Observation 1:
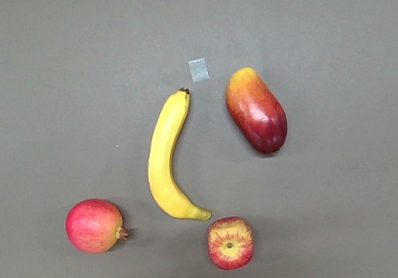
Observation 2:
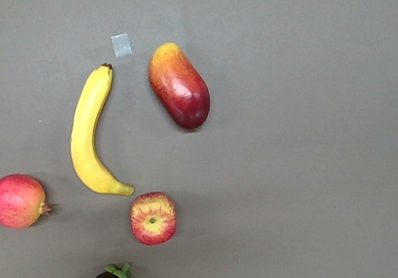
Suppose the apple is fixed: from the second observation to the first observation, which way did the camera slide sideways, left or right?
Left.
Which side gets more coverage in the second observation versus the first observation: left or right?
Right.
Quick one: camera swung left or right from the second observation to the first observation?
Left.
